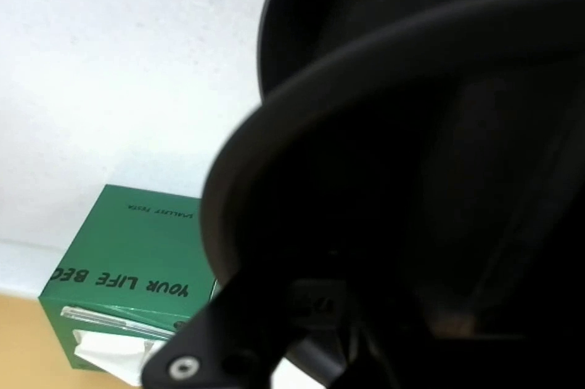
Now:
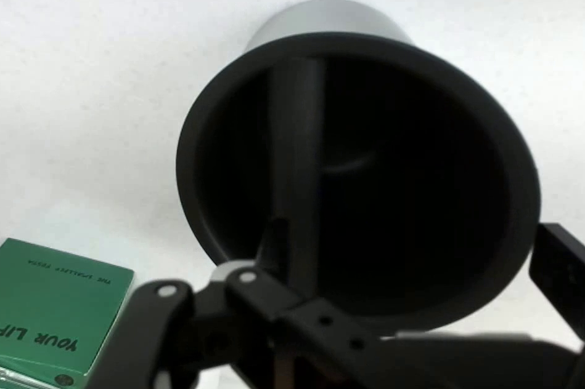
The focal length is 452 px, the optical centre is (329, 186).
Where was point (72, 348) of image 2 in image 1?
[184, 293]
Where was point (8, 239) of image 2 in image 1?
[106, 186]
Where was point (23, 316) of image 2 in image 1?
[132, 264]
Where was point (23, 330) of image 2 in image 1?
[134, 279]
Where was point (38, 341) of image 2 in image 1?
[150, 289]
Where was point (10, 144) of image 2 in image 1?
[77, 83]
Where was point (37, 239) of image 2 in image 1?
[133, 182]
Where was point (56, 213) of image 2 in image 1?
[143, 154]
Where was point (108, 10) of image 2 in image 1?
out of view
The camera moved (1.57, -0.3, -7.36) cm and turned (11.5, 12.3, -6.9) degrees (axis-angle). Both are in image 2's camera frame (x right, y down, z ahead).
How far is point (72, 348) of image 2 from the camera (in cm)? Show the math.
In image 1: (184, 293)
Lens distortion: small
Corrected for the turn = (184, 293) rotated by (-11.5, -12.3, 6.9) degrees = (30, 384)
Shift in x = 30 - 72 = -42 px
Pixels from centre = 30 - 329 = -299 px
Depth = (focal length * move right - pixels from centre * move ahead) / shift = (452 * 1.57 - (-299) * (-7.36)) / (-42) = (709.64 - 2200.64) / (-42) = -1491 / (-42) = 35.5 cm
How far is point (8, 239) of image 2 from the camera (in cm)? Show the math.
In image 1: (106, 186)
Lens distortion: small
Corrected for the turn = (106, 186) rotated by (-11.5, -12.3, 6.9) degrees = (-40, 247)
Shift in x = -40 - 8 = -48 px
Pixels from centre = -40 - 329 = -369 px
Depth = (focal length * move right - pixels from centre * move ahead) / shift = (452 * 1.57 - (-369) * (-7.36)) / (-48) = (709.64 - 2715.84) / (-48) = -2006.2 / (-48) = 41.8 cm
